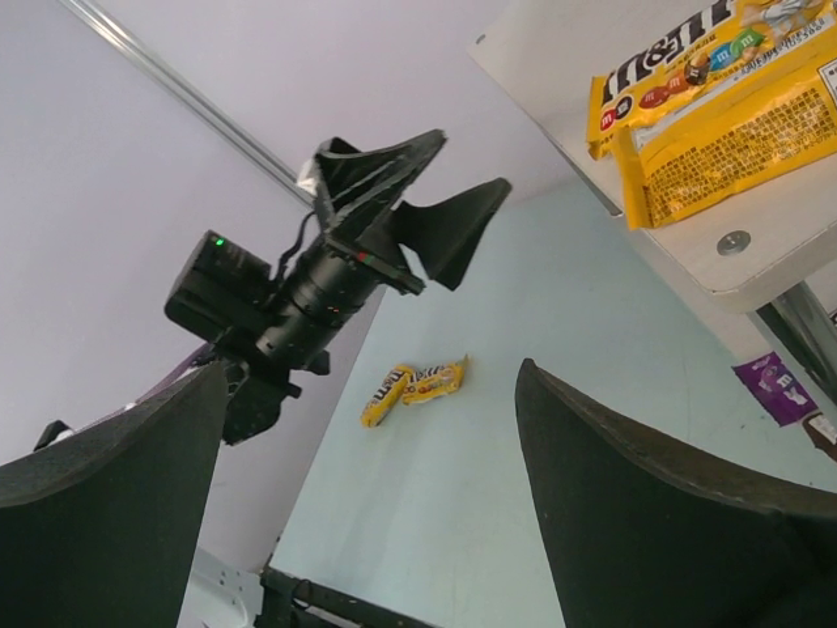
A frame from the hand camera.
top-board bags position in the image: 756,98
